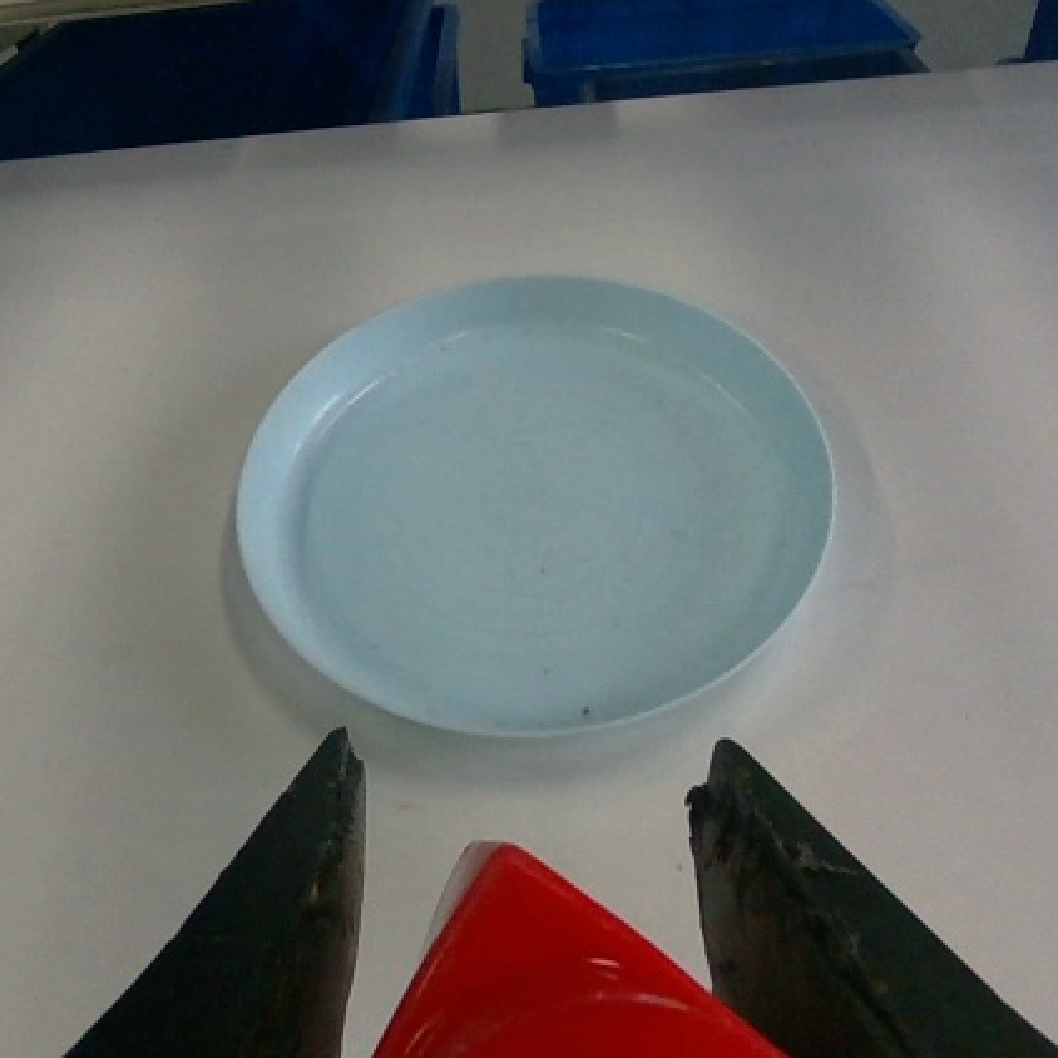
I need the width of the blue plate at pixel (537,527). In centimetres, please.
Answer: I'd estimate 18.7 centimetres.
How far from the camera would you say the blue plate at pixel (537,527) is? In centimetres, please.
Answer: Estimated at 32.7 centimetres.
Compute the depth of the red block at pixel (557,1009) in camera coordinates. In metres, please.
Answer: 0.067 metres or so.
